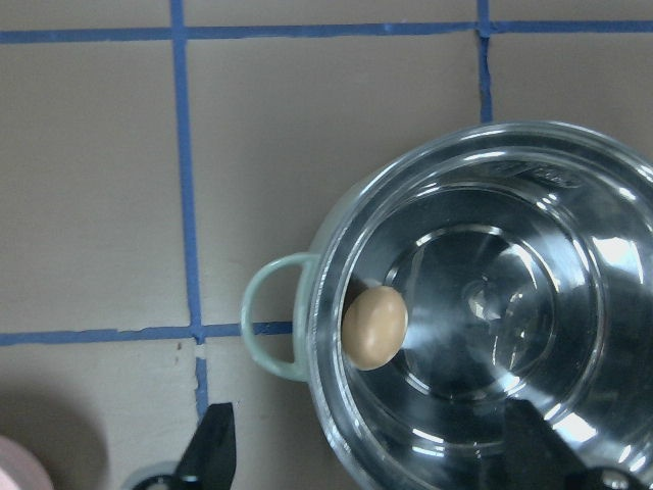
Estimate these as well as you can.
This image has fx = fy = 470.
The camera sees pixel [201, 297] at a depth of 0.379 m.
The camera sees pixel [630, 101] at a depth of 0.394 m.
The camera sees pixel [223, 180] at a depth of 0.378 m.
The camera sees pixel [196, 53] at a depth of 0.374 m.
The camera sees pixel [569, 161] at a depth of 0.270 m.
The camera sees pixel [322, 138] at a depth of 0.381 m.
